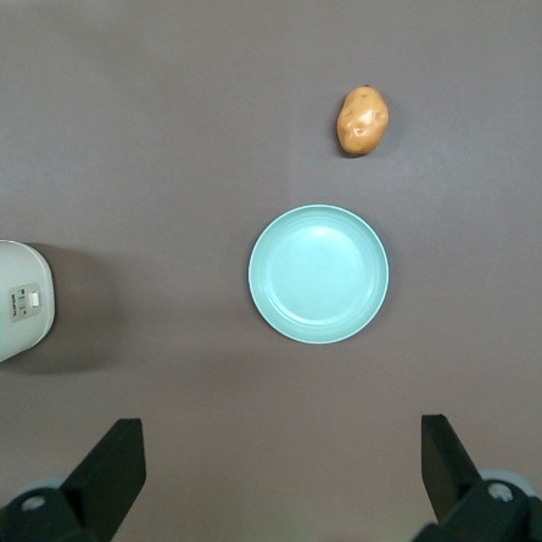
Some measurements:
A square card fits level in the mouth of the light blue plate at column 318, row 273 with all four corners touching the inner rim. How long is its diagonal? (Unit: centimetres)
18.3
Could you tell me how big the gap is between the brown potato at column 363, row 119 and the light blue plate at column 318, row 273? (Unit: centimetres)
7.5
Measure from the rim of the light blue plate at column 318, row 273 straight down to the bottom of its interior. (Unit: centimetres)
1.3
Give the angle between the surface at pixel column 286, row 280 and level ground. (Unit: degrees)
1
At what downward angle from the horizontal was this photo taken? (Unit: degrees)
82
